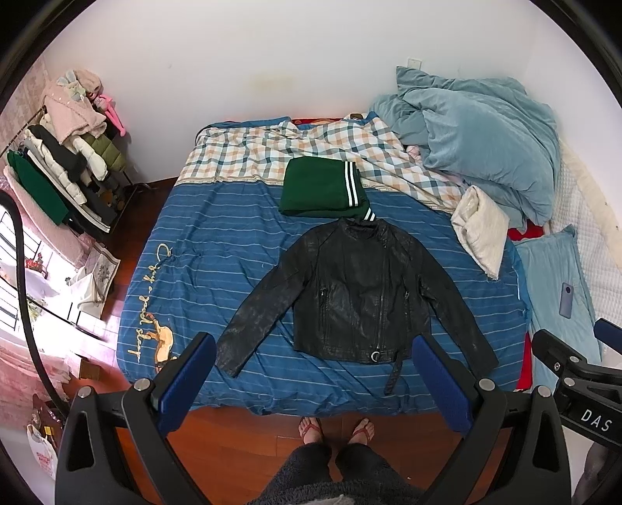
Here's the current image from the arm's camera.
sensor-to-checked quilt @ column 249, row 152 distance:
1.052 m.
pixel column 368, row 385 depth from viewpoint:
0.559 m.
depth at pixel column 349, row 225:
0.823 m.
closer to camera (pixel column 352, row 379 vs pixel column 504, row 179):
Pixel column 352, row 379.
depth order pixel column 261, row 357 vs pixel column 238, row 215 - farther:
Pixel column 238, row 215.
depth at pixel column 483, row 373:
0.524 m.
